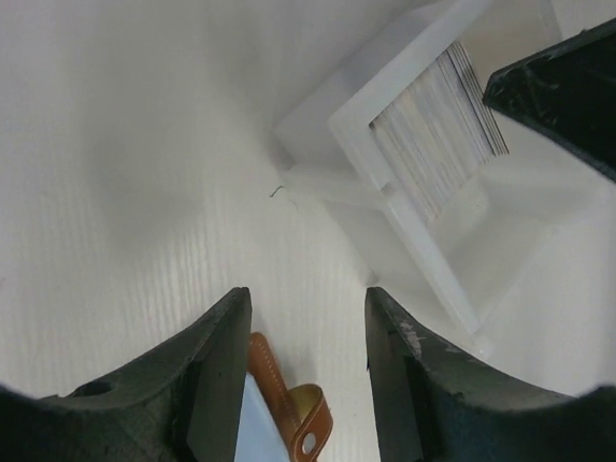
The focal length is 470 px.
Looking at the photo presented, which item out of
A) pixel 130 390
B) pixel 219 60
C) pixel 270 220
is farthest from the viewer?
pixel 270 220

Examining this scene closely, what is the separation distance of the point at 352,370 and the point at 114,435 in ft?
0.807

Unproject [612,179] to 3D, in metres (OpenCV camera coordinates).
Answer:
(0.090, -0.015, 0.135)

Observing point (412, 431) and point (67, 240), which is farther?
point (67, 240)

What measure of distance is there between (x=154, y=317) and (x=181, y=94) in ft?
0.332

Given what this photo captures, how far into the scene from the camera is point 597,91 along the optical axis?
0.138m

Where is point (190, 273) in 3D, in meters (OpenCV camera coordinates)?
(-0.055, 0.020, 0.219)

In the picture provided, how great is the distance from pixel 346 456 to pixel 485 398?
0.847 feet

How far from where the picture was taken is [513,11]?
0.203m

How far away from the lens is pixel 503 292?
0.268 m

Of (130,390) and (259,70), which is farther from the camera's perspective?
(259,70)

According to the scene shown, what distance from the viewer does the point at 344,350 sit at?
27.5cm

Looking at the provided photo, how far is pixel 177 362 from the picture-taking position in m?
0.085

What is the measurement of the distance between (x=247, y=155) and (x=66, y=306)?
10.4 centimetres

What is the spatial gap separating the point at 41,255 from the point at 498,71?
188 mm

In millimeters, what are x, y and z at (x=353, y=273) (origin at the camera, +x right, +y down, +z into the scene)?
(26, 24, 267)

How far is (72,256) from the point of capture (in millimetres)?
193

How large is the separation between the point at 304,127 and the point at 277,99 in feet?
0.094

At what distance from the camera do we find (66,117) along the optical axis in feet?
0.600

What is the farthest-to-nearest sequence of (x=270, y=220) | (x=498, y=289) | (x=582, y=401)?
(x=498, y=289) → (x=270, y=220) → (x=582, y=401)

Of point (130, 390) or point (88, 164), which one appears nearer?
point (130, 390)

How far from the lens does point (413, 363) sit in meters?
0.083

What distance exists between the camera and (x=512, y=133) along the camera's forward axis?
0.848 ft
